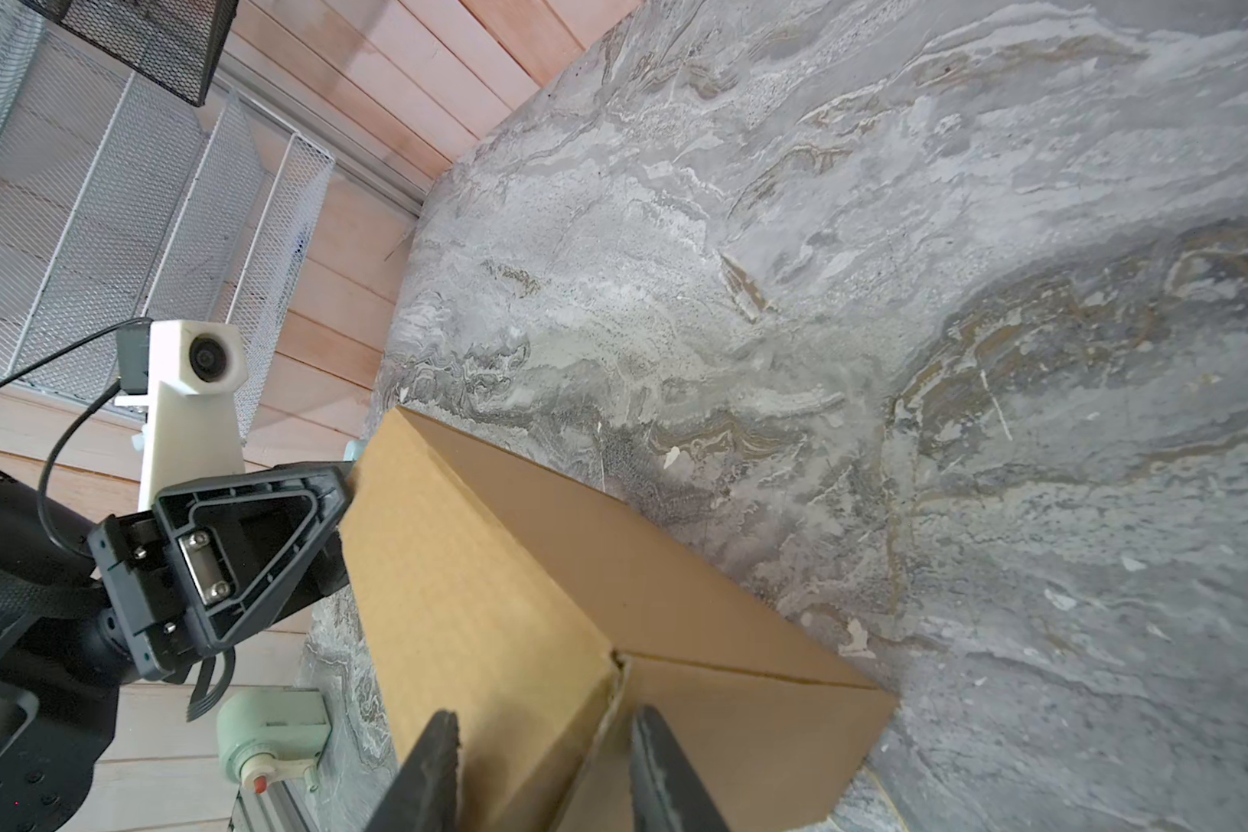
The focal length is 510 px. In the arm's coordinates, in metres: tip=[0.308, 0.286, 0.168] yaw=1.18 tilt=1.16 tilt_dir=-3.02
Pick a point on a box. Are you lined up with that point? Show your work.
Box: at (540, 615)
Spot straight below the gripper: (552, 740)
Error right in the picture: about -0.003 m
Error up in the picture: about 0.021 m
Picture right, in the arm's axes = (cos(yaw), sin(yaw)) = (cos(1.18), sin(1.18)) = (0.381, 0.925)
Picture up, in the arm's axes = (-sin(yaw), cos(yaw)) = (-0.925, 0.381)
Move = error right * picture right + error up * picture up = -0.003 * (0.381, 0.925) + 0.021 * (-0.925, 0.381) = (-0.021, 0.005) m
Goal = tip + move = (0.308, 0.286) + (-0.021, 0.005) = (0.287, 0.291) m
Length of the move = sqrt((-0.021)^2 + 0.005^2) = 0.022 m
Lined up (within 0.02 m)? 0.022 >= 0.02, so no
